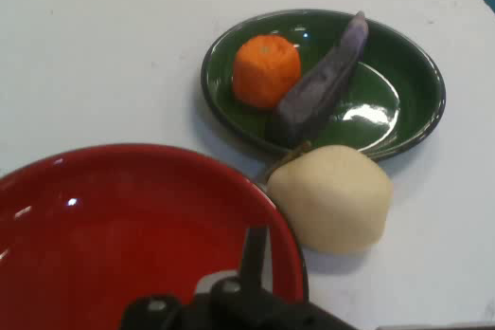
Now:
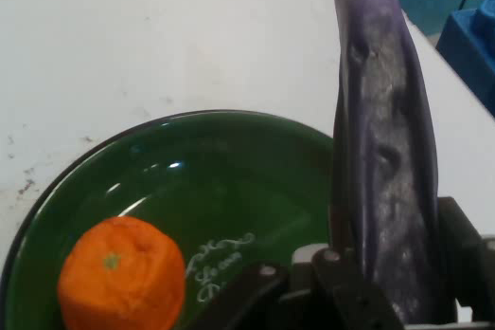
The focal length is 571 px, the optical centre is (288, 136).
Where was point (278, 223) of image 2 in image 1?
[360, 78]
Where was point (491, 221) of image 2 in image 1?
out of view
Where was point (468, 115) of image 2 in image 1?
out of view
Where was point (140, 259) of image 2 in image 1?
[279, 51]
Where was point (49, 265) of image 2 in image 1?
[228, 62]
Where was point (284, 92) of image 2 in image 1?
[381, 21]
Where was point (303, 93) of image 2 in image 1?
[394, 23]
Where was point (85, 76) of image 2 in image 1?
out of view
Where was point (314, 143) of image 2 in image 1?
[393, 37]
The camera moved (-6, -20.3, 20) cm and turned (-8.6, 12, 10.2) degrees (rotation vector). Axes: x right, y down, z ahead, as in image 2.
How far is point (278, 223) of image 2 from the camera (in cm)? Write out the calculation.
Same point in image 1: (360, 78)
Lens distortion: small
With the camera's turn undone = (360, 78) rotated by (8.6, -12, -10.2) degrees = (221, -12)
Parallax in y = -12 - 223 = -235 px
Pixels from centre = -12 - 136 = -148 px
Depth = (focal length * move down - pixels from centre * move ahead) / parallax = (571 * (-20.3) - (-148) * 20) / (-235) = (-11591.3 - (-2960)) / (-235) = -8631.3 / (-235) = 36.7 cm
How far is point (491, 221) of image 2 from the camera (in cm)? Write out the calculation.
Same point in image 1: out of view, so can't triangulate
Depth ~ 39.0 cm
